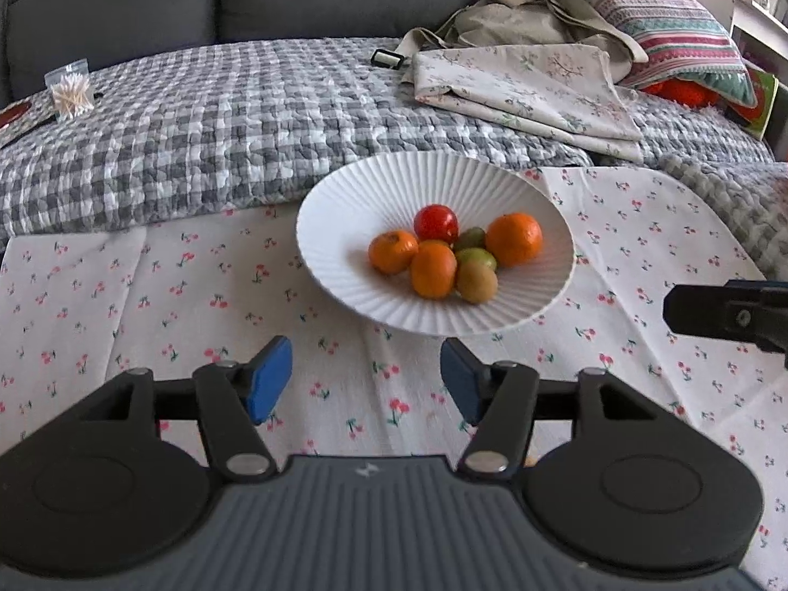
Comparing how far the white ribbed bowl and the striped pillow are from the camera, the farther is the striped pillow.
Measured from the camera, the farther of the green fruit at (476, 280) and the red tomato at (433, 221) is the red tomato.
The distance between the lens and the orange at (515, 241) is 273 millimeters.
The width across the green fruit at (476, 280) works out to 28 millimeters.
